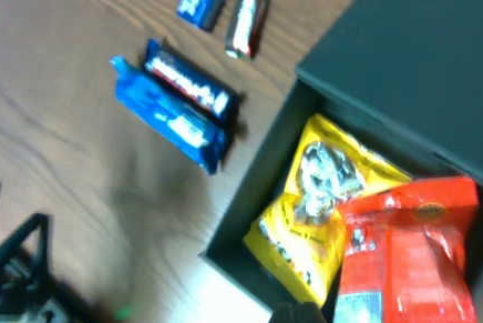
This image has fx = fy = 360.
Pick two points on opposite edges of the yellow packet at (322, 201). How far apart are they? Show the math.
Physical size ≈ 14.8 cm
Edges: (272, 274), (362, 145)
Size in the image = √((362 − 272)² + (274 − 145)²) = 157 px
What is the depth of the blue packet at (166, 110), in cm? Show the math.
Physical size ≈ 4.1 cm
Edges: (153, 128), (177, 98)
Size in the image = √((177 − 153)² + (128 − 98)²) = 38 px
Distance = focal length × physical size / size in the image = 360 × 4.1 / 38 = 38.8 cm
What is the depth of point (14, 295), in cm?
30.4
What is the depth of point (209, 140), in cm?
37.3
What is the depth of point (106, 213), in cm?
48.9
